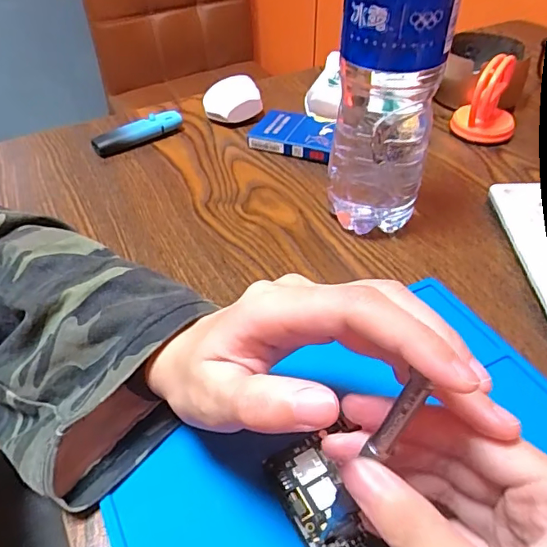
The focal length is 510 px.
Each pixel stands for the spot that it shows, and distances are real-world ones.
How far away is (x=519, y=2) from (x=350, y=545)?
28.83 inches

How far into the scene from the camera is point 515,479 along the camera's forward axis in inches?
6.36

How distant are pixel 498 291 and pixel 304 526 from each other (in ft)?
0.644

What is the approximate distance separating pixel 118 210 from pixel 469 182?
282 mm

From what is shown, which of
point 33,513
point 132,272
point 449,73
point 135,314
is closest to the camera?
point 135,314

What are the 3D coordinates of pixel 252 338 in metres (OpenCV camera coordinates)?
(-0.008, 0.023, 0.183)

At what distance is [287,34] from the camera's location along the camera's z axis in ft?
4.895

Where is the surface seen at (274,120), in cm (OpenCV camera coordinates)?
(0.1, -14.0, 46.6)

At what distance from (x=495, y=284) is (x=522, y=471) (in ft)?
0.625

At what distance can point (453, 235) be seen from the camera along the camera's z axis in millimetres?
367

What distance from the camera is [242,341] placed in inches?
7.26

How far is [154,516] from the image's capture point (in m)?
0.230

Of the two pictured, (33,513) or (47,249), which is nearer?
(47,249)

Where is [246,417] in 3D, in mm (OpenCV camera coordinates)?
(-8, 45, 158)

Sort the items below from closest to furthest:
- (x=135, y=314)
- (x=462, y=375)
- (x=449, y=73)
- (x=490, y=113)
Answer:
(x=462, y=375) → (x=135, y=314) → (x=490, y=113) → (x=449, y=73)

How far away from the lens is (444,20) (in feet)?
0.873

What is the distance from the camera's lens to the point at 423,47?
27.0 centimetres

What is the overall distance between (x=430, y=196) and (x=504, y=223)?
5.8cm

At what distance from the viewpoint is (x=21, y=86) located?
211.7 cm

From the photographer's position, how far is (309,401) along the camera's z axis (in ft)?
0.506

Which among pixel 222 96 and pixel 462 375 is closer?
pixel 462 375

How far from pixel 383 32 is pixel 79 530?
284 millimetres

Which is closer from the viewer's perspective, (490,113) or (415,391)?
(415,391)
